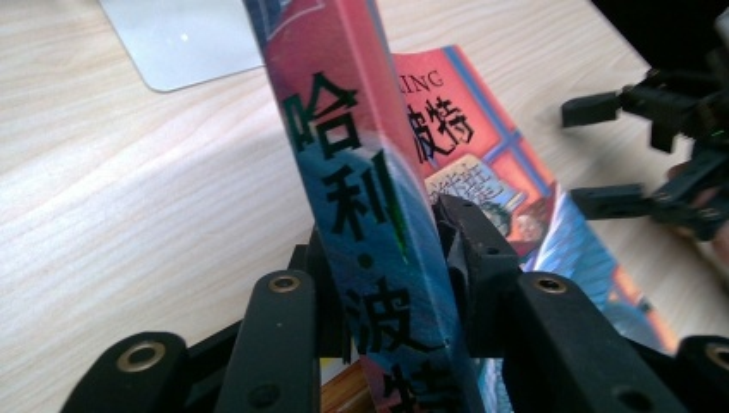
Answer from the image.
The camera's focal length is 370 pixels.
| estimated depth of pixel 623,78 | 0.372 m |
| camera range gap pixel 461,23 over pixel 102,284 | 0.156 m |
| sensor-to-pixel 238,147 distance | 0.213 m |
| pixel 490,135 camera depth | 0.178 m |
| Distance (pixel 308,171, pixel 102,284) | 0.150 m |
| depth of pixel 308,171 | 0.071 m |
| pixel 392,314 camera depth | 0.074 m |
